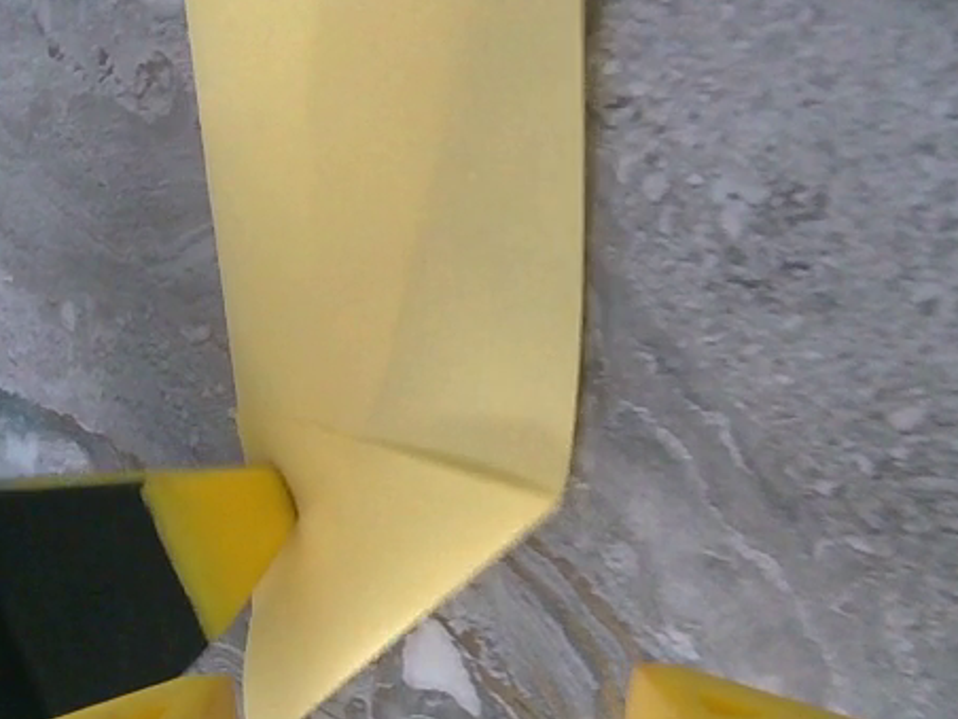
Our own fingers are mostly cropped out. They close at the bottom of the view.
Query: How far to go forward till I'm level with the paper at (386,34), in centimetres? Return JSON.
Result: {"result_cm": 9.4}
